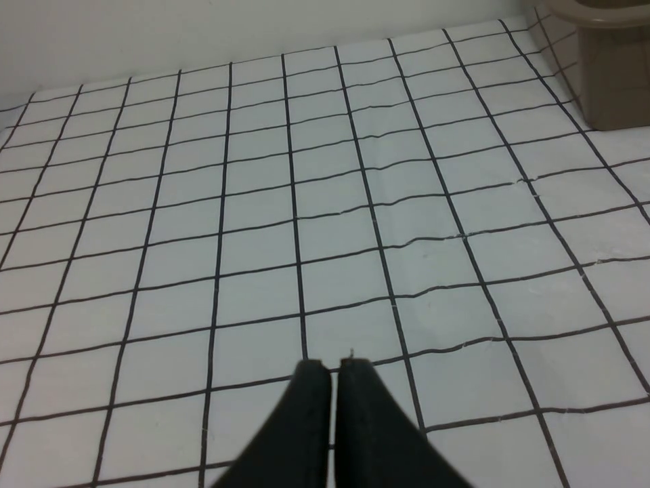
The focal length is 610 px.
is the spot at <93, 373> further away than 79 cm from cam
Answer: No
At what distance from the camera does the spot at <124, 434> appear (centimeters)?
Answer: 32.5 cm
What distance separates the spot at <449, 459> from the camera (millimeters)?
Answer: 286 mm
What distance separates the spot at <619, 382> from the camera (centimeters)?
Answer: 30.4 cm
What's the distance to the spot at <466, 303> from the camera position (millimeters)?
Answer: 355 mm
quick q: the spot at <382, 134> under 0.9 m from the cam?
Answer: Yes
